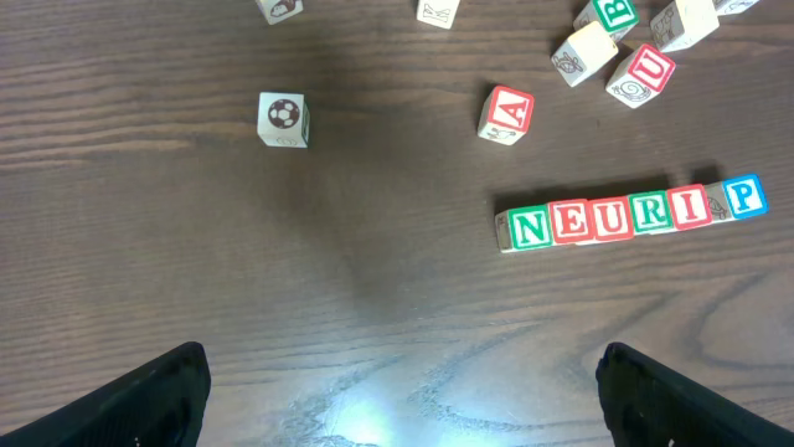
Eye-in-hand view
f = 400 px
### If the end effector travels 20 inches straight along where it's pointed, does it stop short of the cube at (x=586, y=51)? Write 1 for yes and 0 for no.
0

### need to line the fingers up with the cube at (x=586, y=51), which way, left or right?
Right

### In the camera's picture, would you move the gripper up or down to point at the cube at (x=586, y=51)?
Up

